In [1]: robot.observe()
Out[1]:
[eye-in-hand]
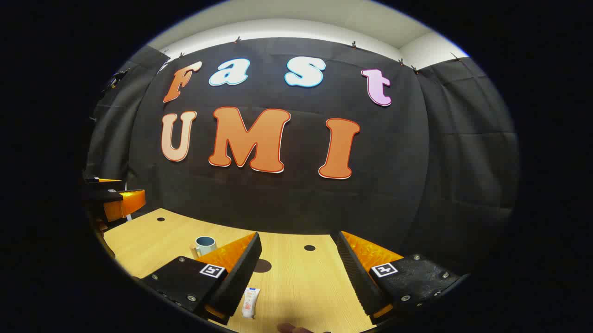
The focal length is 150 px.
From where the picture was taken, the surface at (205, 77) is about 552mm away.
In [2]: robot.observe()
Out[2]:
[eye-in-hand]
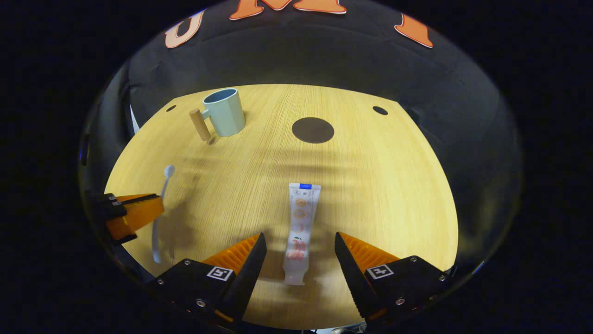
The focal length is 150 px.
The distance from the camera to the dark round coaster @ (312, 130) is 323mm.
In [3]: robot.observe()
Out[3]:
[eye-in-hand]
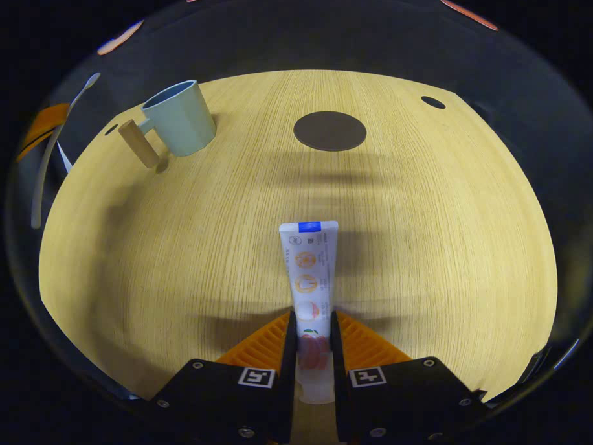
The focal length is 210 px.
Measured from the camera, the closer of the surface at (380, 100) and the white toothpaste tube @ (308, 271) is the white toothpaste tube @ (308, 271).
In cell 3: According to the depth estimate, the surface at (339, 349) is 88mm from the camera.
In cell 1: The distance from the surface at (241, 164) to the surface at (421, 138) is 1098mm.
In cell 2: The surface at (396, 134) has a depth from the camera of 333mm.
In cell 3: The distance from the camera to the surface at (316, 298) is 116mm.
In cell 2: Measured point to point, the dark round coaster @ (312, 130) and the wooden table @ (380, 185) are 196mm apart.
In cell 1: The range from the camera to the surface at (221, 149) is 648mm.
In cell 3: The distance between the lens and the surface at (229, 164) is 231mm.
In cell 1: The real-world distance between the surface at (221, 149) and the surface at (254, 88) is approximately 379mm.
